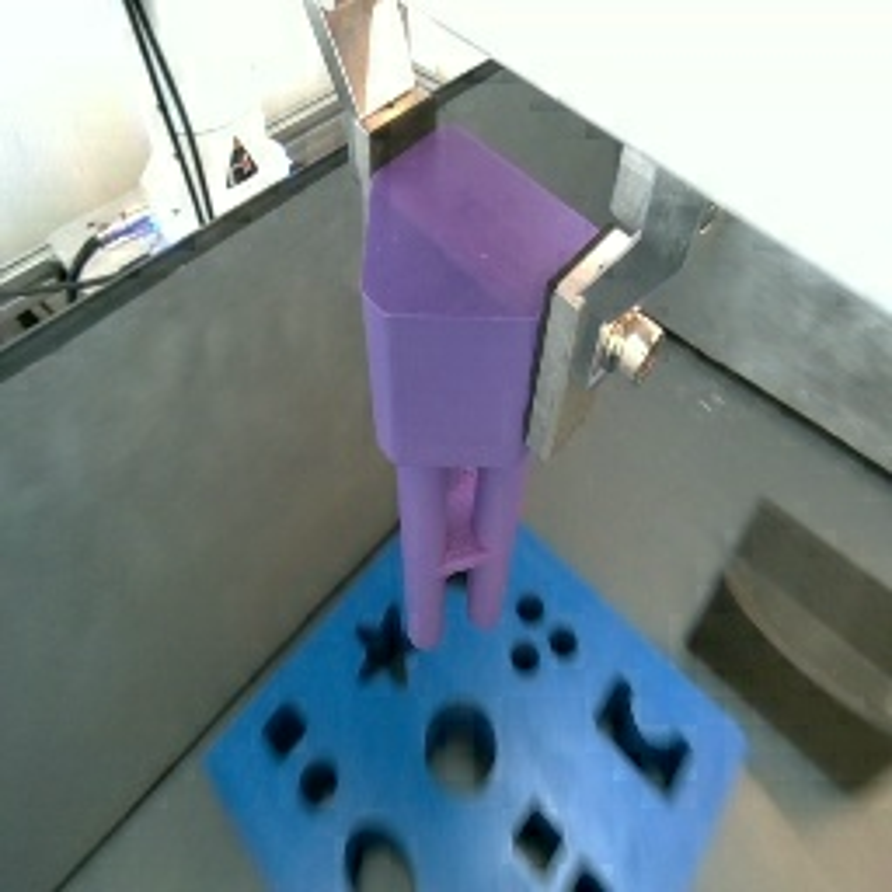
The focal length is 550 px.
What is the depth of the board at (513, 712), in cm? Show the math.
True size ≈ 29.1 cm
Endpoints: (238, 712), (723, 712)
Size in pixels = 723 - 238 = 485 px
Depth = focal length * true size / size in pixels = 550 * 29.1 / 485 = 33.0 cm
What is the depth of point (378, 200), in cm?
14.7
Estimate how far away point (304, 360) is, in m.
0.411
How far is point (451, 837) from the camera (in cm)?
29.3
